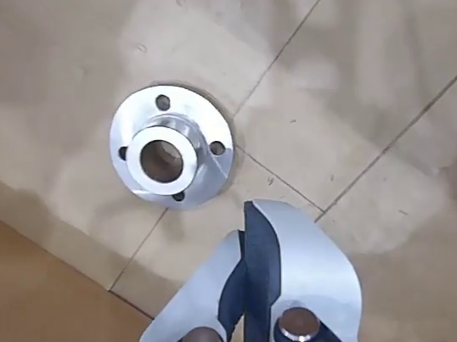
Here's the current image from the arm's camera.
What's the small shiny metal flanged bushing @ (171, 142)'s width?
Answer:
That'd be about 0.059 m.
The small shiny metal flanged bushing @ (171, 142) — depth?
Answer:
The small shiny metal flanged bushing @ (171, 142) sits about 0.181 m away.
